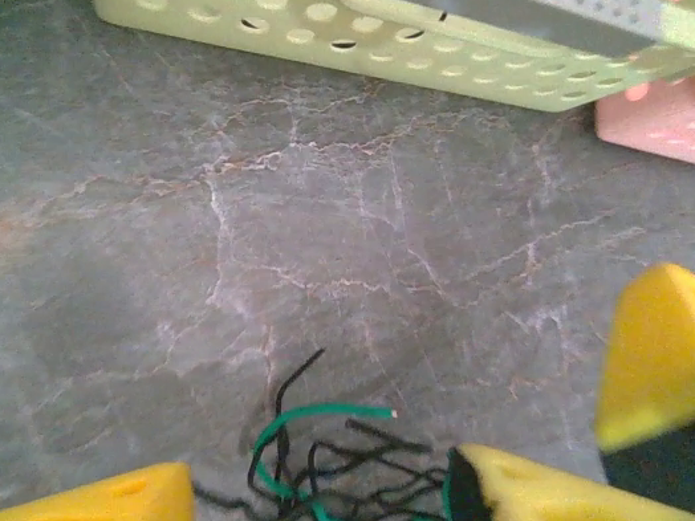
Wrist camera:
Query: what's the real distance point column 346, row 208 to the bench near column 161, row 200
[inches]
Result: 2.6
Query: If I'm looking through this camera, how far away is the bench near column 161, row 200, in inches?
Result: 6.3
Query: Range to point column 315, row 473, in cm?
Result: 17.5
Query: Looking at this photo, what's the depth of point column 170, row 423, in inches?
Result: 6.1
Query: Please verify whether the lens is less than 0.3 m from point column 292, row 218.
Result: Yep
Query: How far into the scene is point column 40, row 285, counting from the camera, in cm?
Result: 14.2
